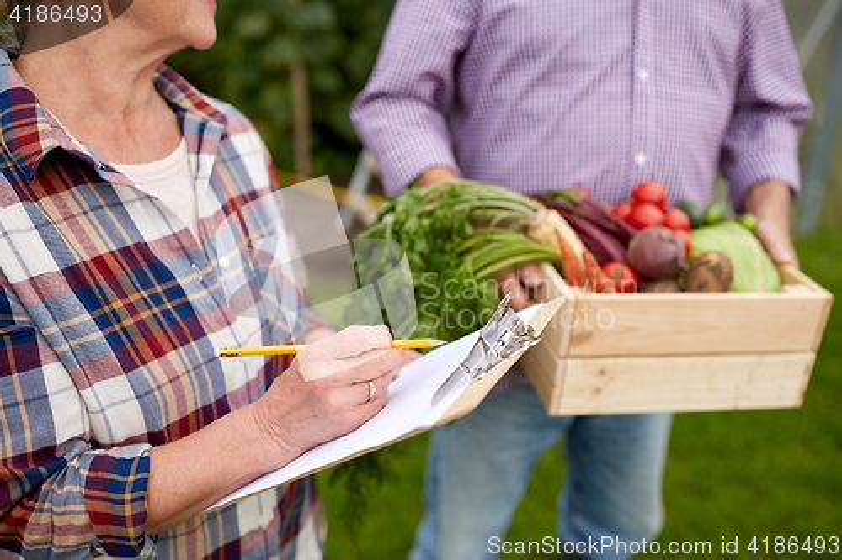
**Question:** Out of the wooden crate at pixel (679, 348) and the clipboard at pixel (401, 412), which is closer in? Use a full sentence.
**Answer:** From the camera's viewpoint, the closer of the wooden crate at pixel (679, 348) and the clipboard at pixel (401, 412) is the clipboard.

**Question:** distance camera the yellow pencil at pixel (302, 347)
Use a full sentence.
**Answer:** Along the camera's viewing axis, the yellow pencil at pixel (302, 347) is 62.4 centimetres out.

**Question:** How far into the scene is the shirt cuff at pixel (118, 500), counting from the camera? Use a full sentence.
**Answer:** The shirt cuff at pixel (118, 500) is at a depth of 64.1 centimetres.

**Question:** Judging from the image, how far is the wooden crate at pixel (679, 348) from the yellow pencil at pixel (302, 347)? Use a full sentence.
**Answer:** Taking depth into account, the wooden crate at pixel (679, 348) and the yellow pencil at pixel (302, 347) are 45.2 centimetres apart.

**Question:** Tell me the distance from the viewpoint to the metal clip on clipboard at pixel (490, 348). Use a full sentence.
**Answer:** In this image, the depth of the metal clip on clipboard at pixel (490, 348) is roughly 56.7 centimetres.

